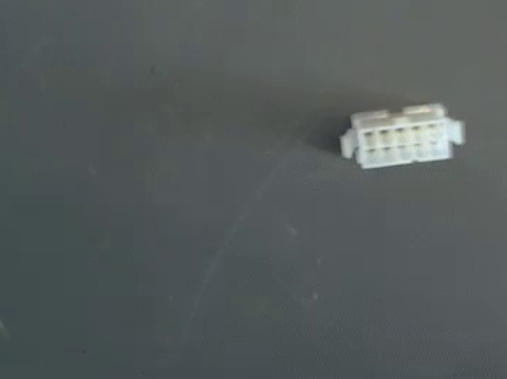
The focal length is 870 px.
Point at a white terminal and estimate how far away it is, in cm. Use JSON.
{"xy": [401, 139], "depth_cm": 21.7}
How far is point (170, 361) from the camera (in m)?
0.260
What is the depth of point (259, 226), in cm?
24.7
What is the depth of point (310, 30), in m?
0.229
